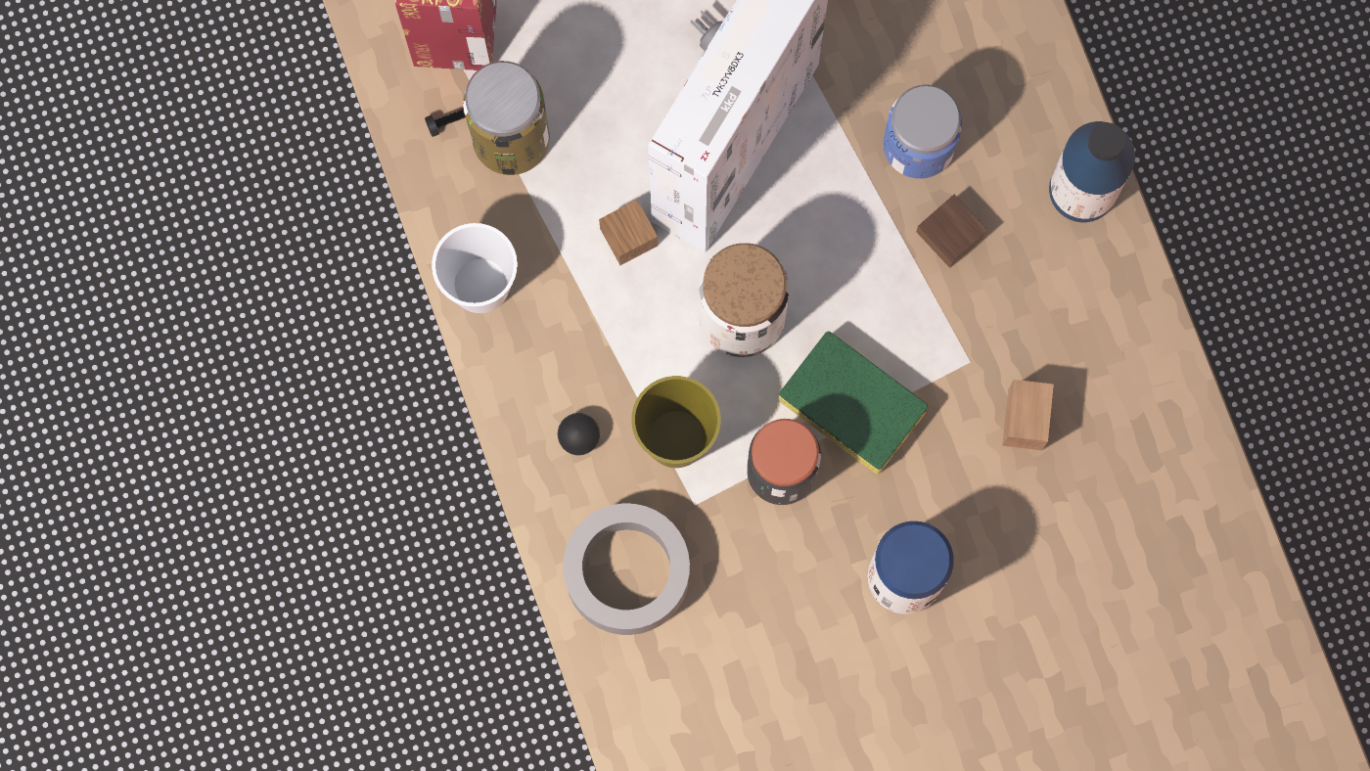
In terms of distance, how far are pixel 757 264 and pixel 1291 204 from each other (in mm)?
1303

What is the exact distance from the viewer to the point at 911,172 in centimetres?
288.0

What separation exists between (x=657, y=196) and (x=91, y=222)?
1.28 m

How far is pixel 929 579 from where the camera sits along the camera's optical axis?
271.5 centimetres

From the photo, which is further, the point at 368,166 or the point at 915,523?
the point at 368,166

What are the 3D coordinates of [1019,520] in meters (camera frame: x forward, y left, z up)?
(2.848, -0.293, -0.118)

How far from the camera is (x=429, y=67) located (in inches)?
114.93

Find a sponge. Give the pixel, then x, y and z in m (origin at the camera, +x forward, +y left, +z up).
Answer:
[852, 402], at (2.833, -0.146, -0.015)

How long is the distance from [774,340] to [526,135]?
0.29 metres

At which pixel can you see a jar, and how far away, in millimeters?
(506, 117), 2765 millimeters

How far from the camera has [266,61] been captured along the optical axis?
389.8 cm

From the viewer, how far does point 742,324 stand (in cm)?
274.0

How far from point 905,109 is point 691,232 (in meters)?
0.21

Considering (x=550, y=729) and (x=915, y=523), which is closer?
(x=915, y=523)

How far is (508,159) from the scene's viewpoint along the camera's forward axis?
9.329 feet

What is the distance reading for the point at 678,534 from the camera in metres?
2.80

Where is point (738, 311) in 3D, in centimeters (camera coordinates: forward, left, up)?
(274.0, -4.5, 6.2)

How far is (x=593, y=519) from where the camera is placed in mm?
2800
